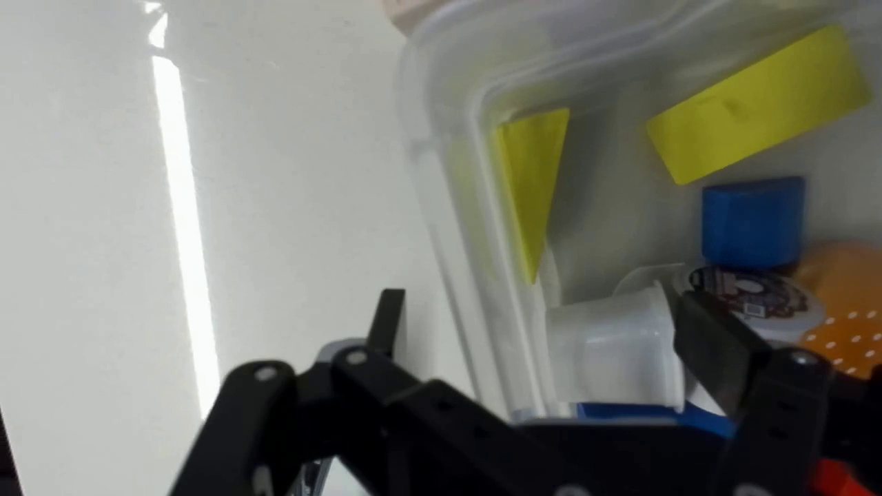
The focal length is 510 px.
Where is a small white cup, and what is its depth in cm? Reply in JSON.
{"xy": [607, 354], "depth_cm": 19.4}
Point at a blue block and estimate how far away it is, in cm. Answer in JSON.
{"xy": [752, 224], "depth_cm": 19.4}
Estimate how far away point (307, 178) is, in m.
0.217
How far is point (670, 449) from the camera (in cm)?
8.9
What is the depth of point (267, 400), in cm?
9.8
